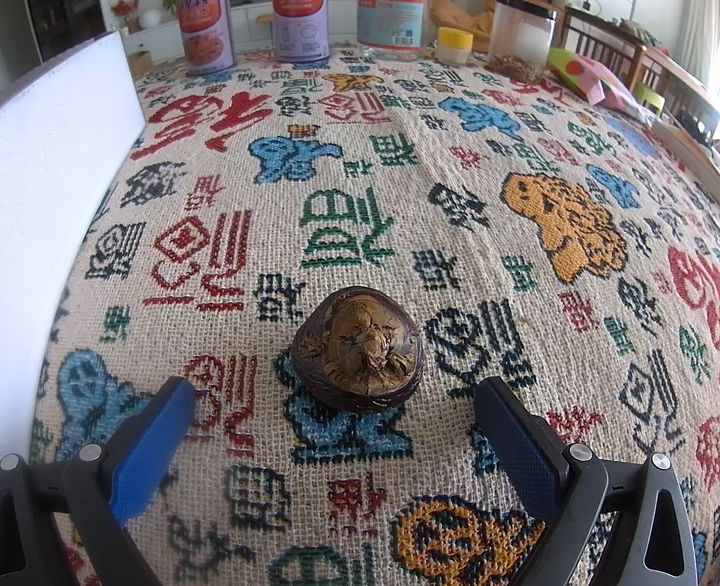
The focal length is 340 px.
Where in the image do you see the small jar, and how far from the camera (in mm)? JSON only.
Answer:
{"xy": [455, 46], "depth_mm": 326}

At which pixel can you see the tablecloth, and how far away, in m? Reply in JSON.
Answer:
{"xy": [392, 208], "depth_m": 0.169}

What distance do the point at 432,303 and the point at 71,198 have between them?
20.3 cm

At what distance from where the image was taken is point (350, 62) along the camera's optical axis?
32.0 cm

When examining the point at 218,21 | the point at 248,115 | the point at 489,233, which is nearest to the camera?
the point at 489,233

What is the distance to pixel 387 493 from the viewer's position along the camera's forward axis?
0.094 meters

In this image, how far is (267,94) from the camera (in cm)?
25.9

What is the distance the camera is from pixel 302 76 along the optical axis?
0.954 feet

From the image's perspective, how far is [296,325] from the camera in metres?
0.128

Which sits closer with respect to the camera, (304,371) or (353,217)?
(304,371)

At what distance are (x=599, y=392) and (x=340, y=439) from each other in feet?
0.368

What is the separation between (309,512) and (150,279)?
0.123 meters

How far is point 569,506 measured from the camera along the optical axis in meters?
0.051

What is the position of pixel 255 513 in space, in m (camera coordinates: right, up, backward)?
(-0.032, -0.071, -0.087)

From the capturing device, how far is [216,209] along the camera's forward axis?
6.52 inches

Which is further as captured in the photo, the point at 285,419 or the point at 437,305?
the point at 437,305

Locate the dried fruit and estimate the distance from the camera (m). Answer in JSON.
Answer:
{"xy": [357, 348], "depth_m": 0.095}

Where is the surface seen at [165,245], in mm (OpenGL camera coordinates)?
(-99, 24, -149)

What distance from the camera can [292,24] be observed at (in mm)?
276

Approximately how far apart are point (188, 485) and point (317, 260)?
106mm
